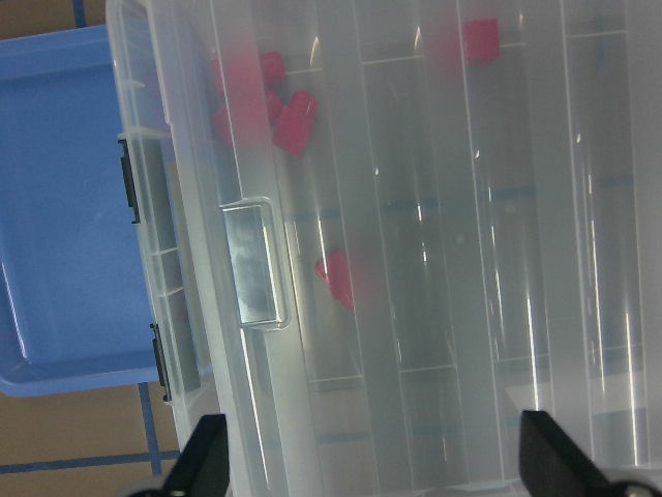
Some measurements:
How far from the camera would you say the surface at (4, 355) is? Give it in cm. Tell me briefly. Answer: Estimated at 46.4 cm.
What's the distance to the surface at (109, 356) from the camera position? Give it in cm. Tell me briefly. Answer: 48.1 cm, roughly.
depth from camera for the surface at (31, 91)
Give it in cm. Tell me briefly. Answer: Roughly 44.5 cm from the viewpoint.
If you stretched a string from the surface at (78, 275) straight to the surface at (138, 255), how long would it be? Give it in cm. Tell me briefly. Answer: About 6.5 cm apart.
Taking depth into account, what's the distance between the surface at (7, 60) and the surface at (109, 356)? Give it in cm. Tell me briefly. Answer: That's roughly 29.0 cm.
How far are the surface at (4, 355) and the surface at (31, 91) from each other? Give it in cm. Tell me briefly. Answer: About 25.5 cm.
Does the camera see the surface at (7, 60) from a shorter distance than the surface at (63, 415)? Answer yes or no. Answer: yes
